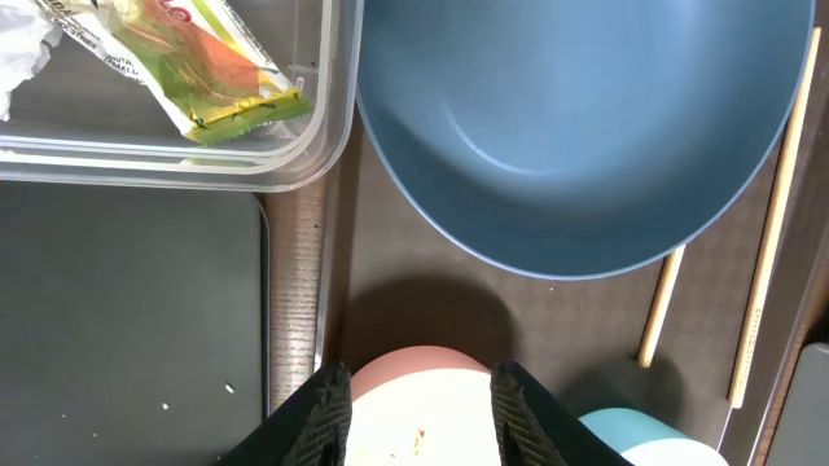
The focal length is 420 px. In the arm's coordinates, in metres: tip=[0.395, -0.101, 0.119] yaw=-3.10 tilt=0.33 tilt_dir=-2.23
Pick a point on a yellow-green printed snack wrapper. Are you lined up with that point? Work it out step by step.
Yellow-green printed snack wrapper: at (179, 44)
Where the gripper would land: (362, 251)
Gap right in the picture ≈ -0.069 m
Gap up in the picture ≈ 0.089 m
Picture right, in the arm's axes = (cos(yaw), sin(yaw)) = (cos(-3.10), sin(-3.10)) = (-0.999, -0.042)
Picture up, in the arm's axes = (-sin(yaw), cos(yaw)) = (0.042, -0.999)
Move = gap right × picture right + gap up × picture up = -0.069 × (-0.999, -0.042) + 0.089 × (0.042, -0.999) = (0.073, -0.086) m
New position = tip + move = (0.395, -0.101) + (0.073, -0.086) = (0.468, -0.187) m
Distance to move = √(0.073² + (-0.086)²) = 0.113 m
Lined up (within 0.02 m)? 0.113 ≥ 0.02, so no
